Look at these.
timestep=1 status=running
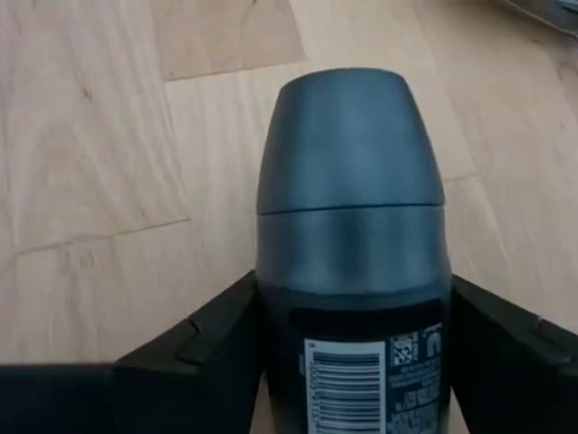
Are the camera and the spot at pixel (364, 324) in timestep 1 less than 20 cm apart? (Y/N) Y
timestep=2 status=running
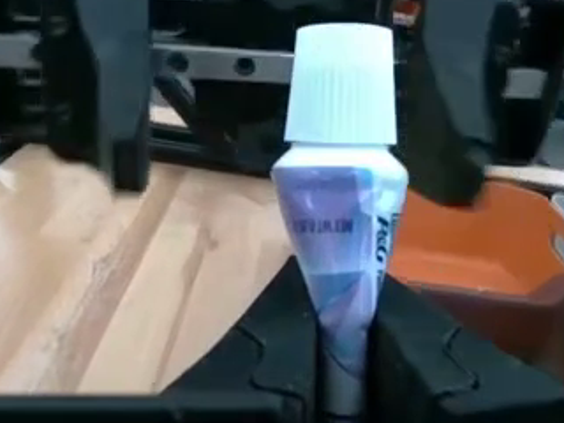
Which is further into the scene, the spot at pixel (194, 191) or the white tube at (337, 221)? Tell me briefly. The spot at pixel (194, 191) is more distant.
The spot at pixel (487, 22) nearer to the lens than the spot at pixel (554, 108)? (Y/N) Y
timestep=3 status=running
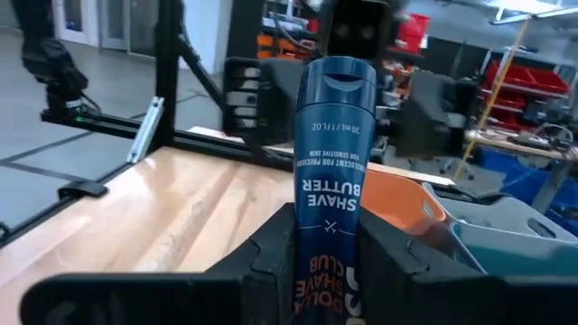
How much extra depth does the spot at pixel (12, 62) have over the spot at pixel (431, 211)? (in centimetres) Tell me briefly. My estimate is 377.0 cm.
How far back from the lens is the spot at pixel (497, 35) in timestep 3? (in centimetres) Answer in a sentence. The camera is 416.0 cm from the spot at pixel (497, 35) in timestep 3.
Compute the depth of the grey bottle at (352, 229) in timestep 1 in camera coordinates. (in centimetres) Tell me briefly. 7.8 cm from the camera.
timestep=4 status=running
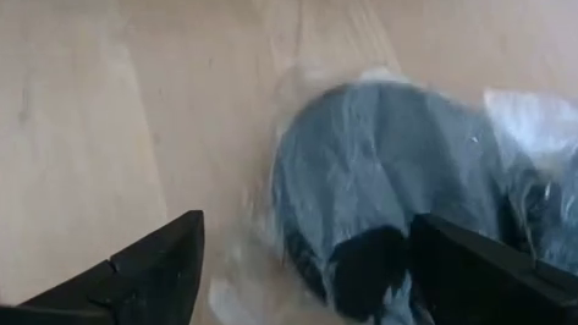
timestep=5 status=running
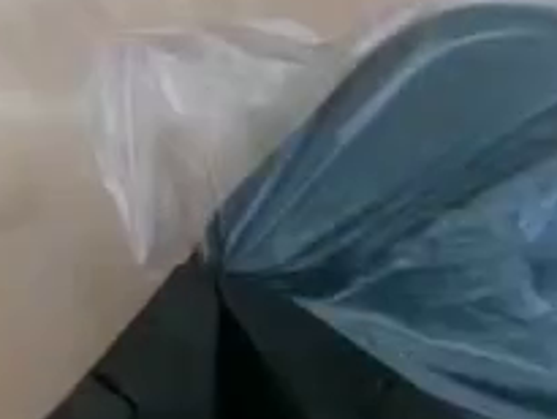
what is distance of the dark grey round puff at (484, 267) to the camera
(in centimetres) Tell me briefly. About 14.1 cm from the camera.
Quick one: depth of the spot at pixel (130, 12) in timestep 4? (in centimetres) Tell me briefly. Close to 13.9 cm.
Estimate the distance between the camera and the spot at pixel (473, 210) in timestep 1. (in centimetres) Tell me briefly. 12.1 cm, roughly.
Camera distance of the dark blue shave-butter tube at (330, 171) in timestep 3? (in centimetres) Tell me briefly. It's 9.2 cm away.
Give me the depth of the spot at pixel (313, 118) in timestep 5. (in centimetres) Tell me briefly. Roughly 13.8 cm from the viewpoint.
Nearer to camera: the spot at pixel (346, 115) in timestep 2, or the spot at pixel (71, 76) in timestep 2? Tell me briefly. The spot at pixel (346, 115) in timestep 2 sits closer.
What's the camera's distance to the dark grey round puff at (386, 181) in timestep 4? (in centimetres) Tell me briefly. Around 11.9 cm.
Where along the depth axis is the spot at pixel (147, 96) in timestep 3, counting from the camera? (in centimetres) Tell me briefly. Estimated at 371.7 cm.
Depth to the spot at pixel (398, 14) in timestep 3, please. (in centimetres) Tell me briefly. Roughly 21.7 cm.
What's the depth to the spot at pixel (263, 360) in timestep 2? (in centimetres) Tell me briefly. Its depth is about 6.7 cm.
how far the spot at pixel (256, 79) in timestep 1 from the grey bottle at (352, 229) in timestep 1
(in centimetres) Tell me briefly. About 7.2 cm apart.
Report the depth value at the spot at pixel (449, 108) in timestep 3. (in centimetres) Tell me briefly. 20.6 cm from the camera.
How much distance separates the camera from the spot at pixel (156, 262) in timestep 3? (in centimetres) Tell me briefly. Looks like 33.5 cm.
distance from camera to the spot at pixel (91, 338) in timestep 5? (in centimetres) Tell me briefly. Roughly 13.1 cm from the viewpoint.
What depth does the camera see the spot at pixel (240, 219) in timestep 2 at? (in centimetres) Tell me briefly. Somewhere near 54.5 cm.
